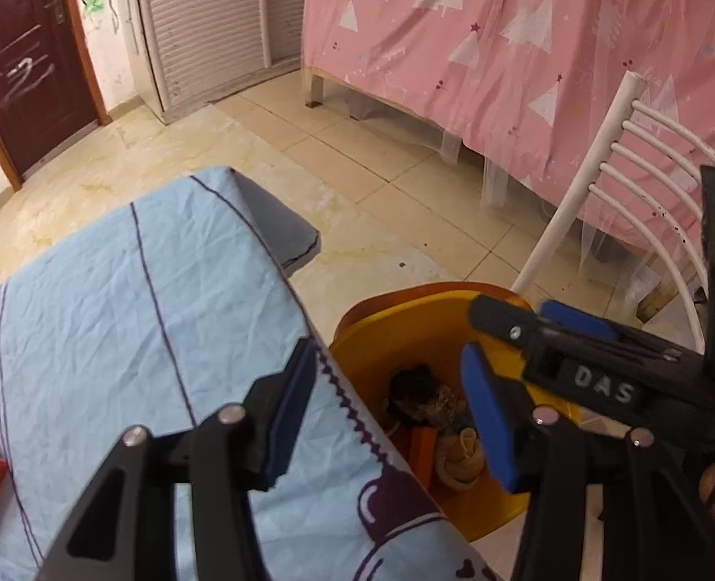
Which one's further back, the light blue cloth at column 104, row 335 or the yellow bin at column 383, row 329? Tell me briefly.

The more distant is the yellow bin.

Which one's further back, the point at column 379, row 182 or the black crumpled wad at column 417, row 388? Tell me briefly.

The more distant is the point at column 379, row 182.

Which one's further back, the pink curtain at column 551, row 28 or the beige scrap at column 461, row 463? Tell me briefly.

The more distant is the pink curtain.

Which one's further back, the point at column 105, row 227 or the point at column 283, row 30? Tell me briefly.

The more distant is the point at column 283, row 30.

Which one's further back, the point at column 486, row 274 or the white chair at column 606, row 167? Tell me briefly.

The more distant is the point at column 486, row 274.

